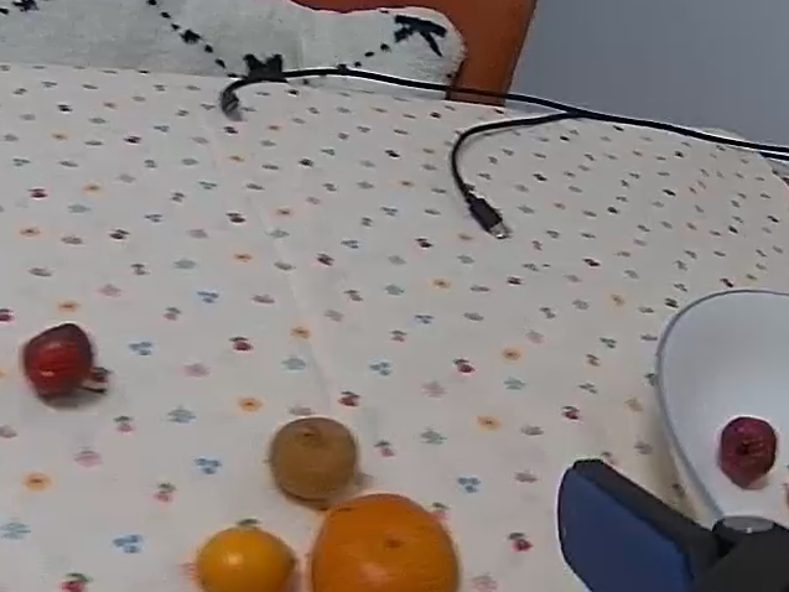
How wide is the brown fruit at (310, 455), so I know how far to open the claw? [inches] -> Approximately 1.1 inches.
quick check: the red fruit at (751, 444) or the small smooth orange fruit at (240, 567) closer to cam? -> The small smooth orange fruit.
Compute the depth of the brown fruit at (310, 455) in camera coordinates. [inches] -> Approximately 10.9 inches.
